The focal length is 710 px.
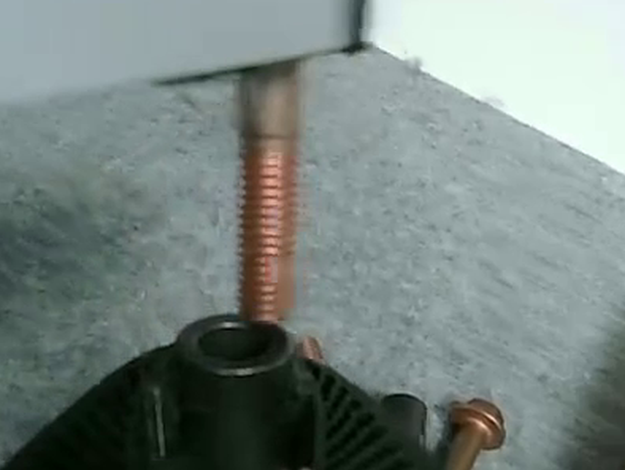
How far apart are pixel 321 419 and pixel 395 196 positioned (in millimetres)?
265

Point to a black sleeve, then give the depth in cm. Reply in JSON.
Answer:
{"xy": [229, 431], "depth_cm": 11.2}

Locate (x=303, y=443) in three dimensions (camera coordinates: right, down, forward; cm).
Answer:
(-0.1, 3.4, 11.5)

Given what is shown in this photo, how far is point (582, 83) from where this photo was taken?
0.436m

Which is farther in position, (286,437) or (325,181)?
(325,181)

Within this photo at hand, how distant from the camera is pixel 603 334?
323 mm

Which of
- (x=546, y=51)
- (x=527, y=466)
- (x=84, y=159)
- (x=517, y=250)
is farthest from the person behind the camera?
(x=546, y=51)

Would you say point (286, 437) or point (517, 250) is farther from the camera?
point (517, 250)

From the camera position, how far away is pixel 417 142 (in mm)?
414

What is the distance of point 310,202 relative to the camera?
34.3cm

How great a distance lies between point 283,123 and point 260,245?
0.066ft

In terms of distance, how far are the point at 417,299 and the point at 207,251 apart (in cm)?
9.2

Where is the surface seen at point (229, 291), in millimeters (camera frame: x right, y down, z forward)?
(-33, 22, 284)

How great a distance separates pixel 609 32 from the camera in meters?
0.415

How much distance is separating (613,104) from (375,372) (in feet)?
0.836

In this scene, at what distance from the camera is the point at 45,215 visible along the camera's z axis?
0.291m

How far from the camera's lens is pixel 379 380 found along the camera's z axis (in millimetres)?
269

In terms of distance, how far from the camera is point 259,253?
4.53 inches
